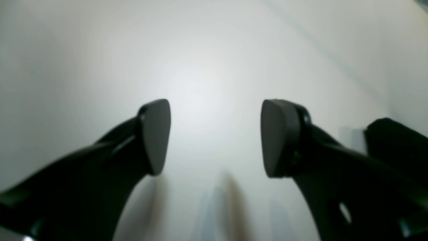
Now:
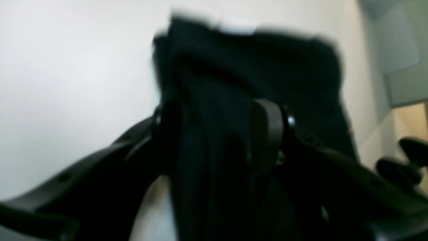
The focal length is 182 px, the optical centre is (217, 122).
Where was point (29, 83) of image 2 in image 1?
[253, 144]
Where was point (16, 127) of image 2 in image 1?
[250, 169]
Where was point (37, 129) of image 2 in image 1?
[259, 171]
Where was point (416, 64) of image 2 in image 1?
out of view
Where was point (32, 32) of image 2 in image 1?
[249, 114]
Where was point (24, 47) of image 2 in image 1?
[248, 123]
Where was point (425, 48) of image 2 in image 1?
out of view
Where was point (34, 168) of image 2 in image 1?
[260, 194]
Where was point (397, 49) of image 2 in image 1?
out of view
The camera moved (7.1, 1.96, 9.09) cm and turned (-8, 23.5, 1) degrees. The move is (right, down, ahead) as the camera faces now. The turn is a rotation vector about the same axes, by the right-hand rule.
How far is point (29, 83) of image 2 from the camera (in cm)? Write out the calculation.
In image 1: (253, 144)
Lens distortion: small
Without the rotation = (253, 144) rotated by (8, -23.5, -1) degrees = (177, 118)
Parallax in x = 177 − 29 = 148 px
Pixels from centre = 177 − 217 = -40 px
Depth = (focal length × move right − pixels from centre × move ahead) / parallax = (182 × 7.1 − (-40) × 9.09) / 148 = (1292.2 − (-363.6)) / 148 = 1655.8 / 148 = 11.2 cm
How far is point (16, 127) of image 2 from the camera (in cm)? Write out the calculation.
In image 1: (250, 169)
Lens distortion: too large to triangulate
Estimated depth ≈ 10.2 cm
